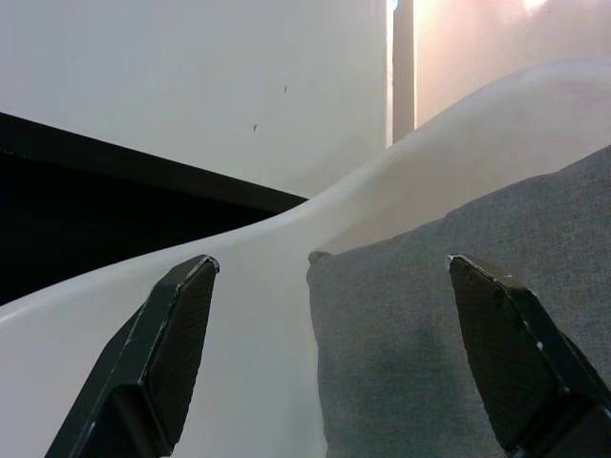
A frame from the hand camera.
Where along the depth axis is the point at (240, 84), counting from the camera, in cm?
Around 50.8 cm.
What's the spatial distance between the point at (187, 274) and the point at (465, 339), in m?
Around 0.072 m.
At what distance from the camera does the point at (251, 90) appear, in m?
Around 0.522 m.
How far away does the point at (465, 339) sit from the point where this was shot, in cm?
Around 10.1 cm.
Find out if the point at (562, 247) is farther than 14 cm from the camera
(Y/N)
Y.
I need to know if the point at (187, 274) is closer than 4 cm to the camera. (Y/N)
N.
